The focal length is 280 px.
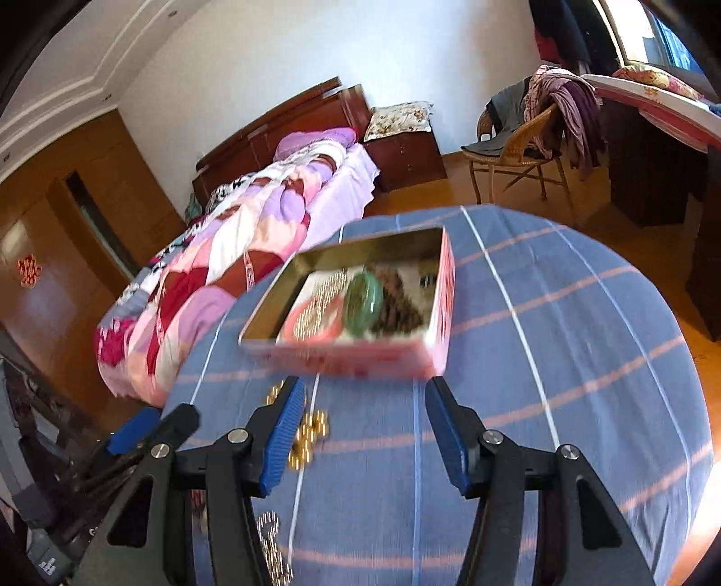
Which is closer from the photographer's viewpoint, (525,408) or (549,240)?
(525,408)

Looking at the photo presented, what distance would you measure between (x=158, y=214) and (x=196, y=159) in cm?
87.5

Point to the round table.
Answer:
(563, 338)

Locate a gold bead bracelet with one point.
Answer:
(309, 435)

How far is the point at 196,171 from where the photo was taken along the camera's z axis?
7.589ft

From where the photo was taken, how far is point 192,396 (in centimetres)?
29.2

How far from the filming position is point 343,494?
16.1 centimetres

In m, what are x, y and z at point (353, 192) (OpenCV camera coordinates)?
(-0.058, -0.649, 1.431)

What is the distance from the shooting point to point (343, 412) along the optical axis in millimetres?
212

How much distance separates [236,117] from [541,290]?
2904 millimetres

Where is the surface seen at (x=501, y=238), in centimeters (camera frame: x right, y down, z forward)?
(15.0, -7.8, 26.7)

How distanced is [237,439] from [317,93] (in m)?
2.442

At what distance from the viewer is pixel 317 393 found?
236 mm

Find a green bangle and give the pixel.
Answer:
(363, 300)

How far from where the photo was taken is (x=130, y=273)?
2.194m

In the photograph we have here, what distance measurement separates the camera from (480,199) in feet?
4.418

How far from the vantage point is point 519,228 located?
26.3 cm

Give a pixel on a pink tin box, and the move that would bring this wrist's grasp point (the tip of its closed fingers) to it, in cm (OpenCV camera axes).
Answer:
(361, 356), offset (-0.3, -0.3, 7.3)

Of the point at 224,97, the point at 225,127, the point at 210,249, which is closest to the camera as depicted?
the point at 210,249

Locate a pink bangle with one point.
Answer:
[298,322]

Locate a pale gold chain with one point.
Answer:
(271, 541)

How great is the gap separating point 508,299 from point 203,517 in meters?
0.338

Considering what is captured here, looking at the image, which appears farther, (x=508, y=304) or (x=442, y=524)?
(x=508, y=304)
